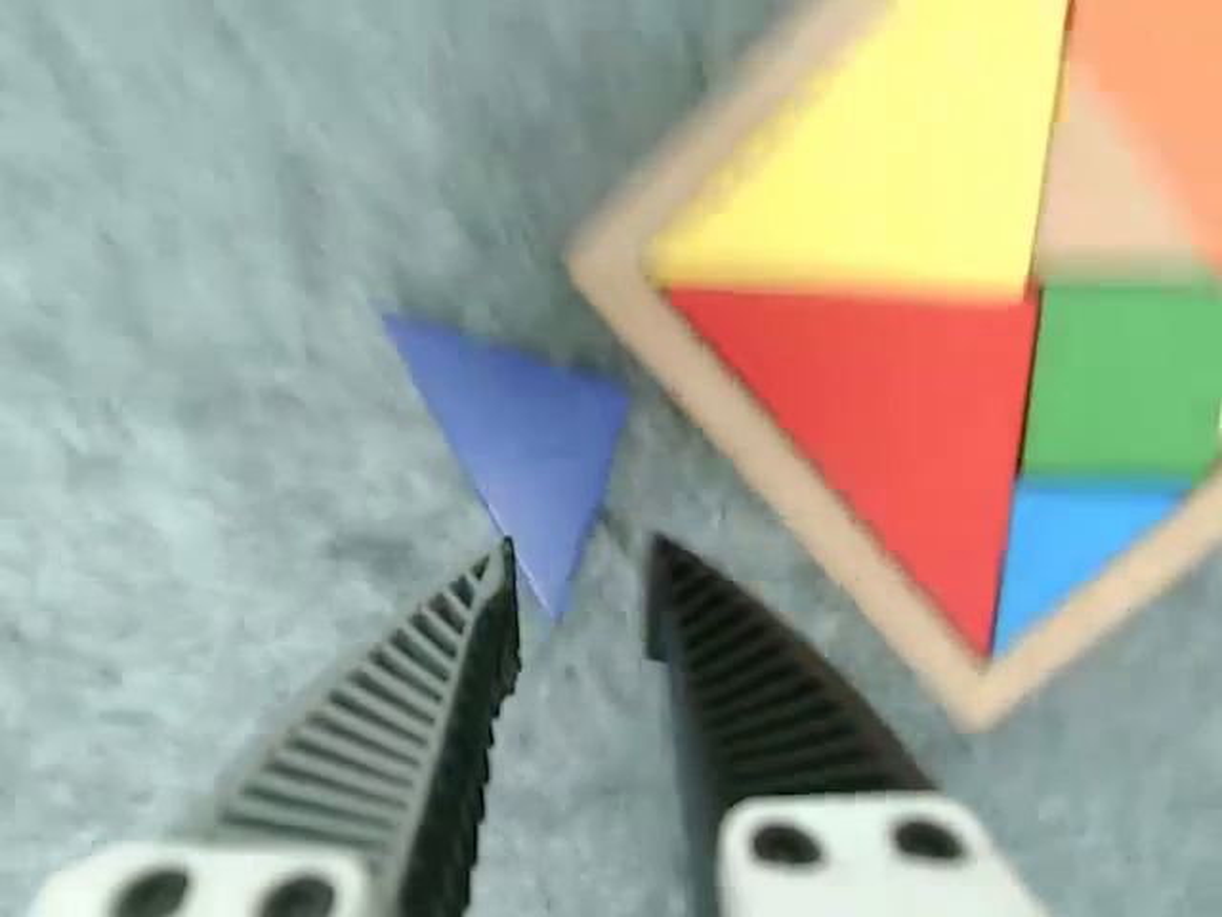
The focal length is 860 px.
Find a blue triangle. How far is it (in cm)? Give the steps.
Position in the image: (518, 430)
Edges: (465, 471), (620, 384)
Apparent size = sqrt((620 - 465)^2 + (471 - 384)^2) = 178 px
Real size ≈ 3.4 cm
Depth = focal length * real size / apparent size = 860 * 3.4 / 178 = 16.4 cm
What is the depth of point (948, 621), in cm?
16.8
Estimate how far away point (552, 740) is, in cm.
18.3
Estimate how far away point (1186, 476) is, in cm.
16.2
